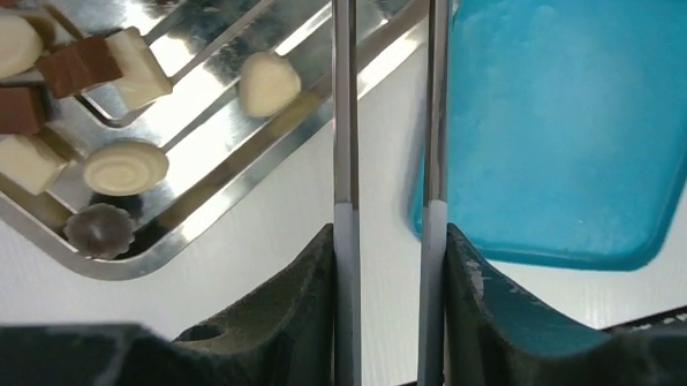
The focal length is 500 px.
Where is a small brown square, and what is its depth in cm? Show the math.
Pixel: (78, 67)
Edge pixels: (69, 45), (87, 88)
Span in pixels = √((87 - 69)² + (88 - 45)²) = 47 px
Actual span ≈ 1.9 cm
Depth = focal length · actual span / span in pixels = 500 · 1.9 / 47 = 20.2 cm
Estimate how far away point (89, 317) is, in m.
0.273
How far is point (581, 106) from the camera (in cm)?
30.5
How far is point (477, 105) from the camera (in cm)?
28.8
